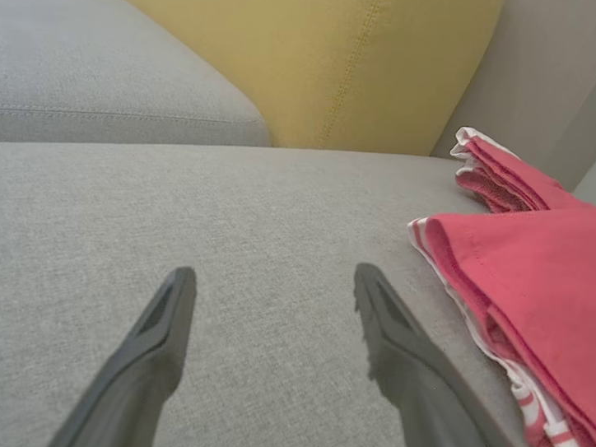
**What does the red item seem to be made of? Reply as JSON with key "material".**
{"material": "fabric"}

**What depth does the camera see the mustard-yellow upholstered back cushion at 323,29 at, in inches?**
23 in.

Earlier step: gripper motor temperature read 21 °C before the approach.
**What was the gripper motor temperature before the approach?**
21 °C

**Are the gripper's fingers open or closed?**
Open

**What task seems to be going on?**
Picking up or folding cloth on a sofa

